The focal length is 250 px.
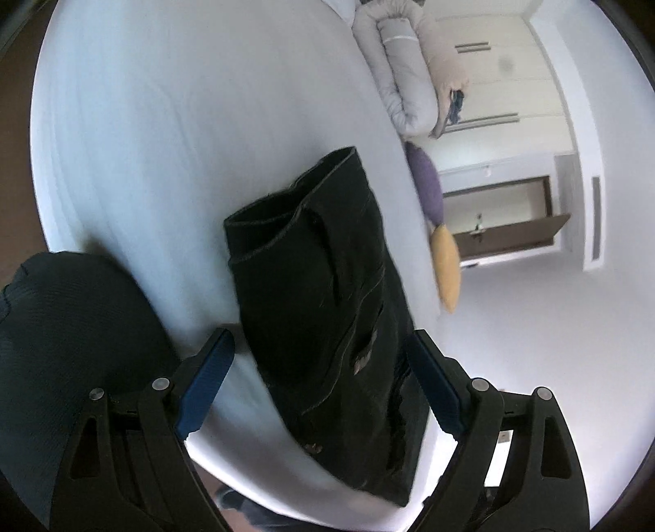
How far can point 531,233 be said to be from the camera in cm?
230.9

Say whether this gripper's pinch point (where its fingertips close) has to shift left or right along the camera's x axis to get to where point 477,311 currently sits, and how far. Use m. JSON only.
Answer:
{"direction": "right", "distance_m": 1.663}

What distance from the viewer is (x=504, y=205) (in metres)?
2.511

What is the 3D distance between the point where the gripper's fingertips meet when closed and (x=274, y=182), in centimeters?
10.5

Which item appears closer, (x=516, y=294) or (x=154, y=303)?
(x=154, y=303)

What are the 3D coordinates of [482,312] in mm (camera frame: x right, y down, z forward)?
(1697, 443, 2277)

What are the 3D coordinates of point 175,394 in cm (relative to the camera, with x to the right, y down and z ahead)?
(-4.8, 4.0, 6.4)

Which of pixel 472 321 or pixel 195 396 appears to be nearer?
pixel 195 396

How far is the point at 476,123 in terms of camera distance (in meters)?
1.858

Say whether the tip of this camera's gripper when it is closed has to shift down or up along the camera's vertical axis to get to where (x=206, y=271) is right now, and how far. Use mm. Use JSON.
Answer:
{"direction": "up", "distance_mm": 35}

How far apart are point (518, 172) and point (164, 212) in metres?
3.426

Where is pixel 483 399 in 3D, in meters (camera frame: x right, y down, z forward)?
(0.051, 0.041, 0.060)

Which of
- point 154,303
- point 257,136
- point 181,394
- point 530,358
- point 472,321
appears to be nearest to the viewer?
point 181,394

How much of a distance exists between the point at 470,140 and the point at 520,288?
1.784 meters

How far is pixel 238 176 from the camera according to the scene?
134 mm

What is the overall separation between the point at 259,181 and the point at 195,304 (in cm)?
8.7

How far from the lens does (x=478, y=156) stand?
6.669ft

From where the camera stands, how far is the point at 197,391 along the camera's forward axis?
7.4 centimetres

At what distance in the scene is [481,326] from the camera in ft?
6.931

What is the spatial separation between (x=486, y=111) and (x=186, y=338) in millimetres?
2855

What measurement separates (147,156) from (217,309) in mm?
83

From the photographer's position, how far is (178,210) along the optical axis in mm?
101

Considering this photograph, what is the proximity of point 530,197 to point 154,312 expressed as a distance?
3644mm

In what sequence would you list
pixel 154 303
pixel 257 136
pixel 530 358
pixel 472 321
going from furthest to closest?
pixel 472 321, pixel 530 358, pixel 257 136, pixel 154 303

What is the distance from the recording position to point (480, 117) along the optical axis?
1.800 metres

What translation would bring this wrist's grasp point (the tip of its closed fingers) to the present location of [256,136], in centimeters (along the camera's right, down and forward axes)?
(-4.5, -12.7, 1.9)
